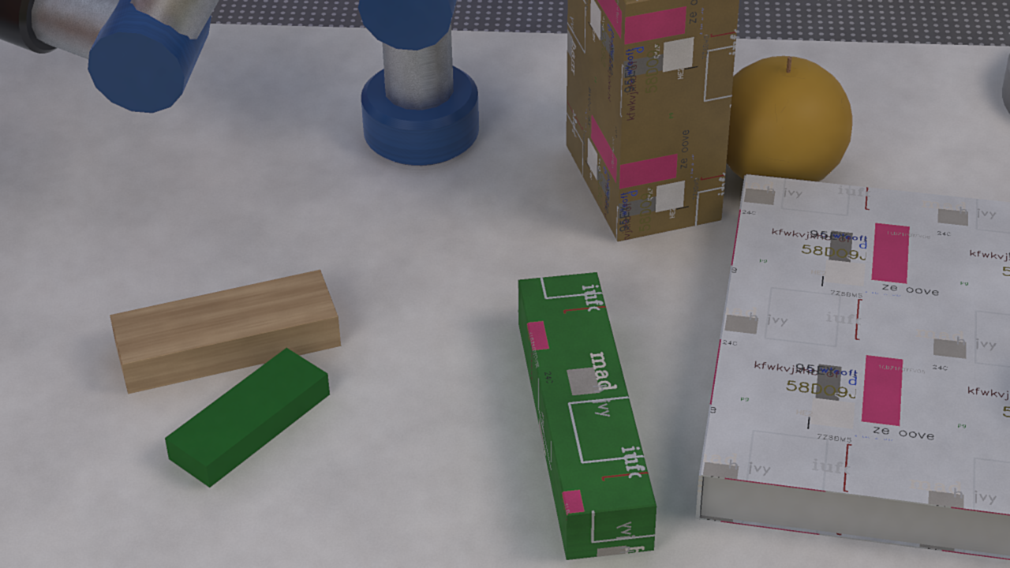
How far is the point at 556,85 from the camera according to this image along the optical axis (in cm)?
128.2

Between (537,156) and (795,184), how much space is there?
0.171 metres

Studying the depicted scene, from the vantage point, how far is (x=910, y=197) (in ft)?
3.732

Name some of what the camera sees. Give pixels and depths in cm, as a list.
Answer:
- box [585,418]: 100.4 cm

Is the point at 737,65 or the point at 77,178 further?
the point at 737,65

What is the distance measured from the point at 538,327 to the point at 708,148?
0.539 feet

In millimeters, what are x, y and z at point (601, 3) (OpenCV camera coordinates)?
(54, -158, 1093)

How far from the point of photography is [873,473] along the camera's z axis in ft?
3.200

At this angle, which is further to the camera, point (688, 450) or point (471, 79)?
point (471, 79)

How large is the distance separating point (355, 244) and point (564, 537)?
0.269 metres

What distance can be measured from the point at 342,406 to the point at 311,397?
19 millimetres

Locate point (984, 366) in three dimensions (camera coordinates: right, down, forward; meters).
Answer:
(0.255, 0.044, 1.032)

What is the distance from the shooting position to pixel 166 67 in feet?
3.590

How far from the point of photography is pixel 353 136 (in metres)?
1.243

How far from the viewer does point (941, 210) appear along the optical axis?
1129 millimetres

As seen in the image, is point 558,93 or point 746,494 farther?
point 558,93

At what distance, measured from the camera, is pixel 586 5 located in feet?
3.683

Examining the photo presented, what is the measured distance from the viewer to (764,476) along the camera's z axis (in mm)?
975
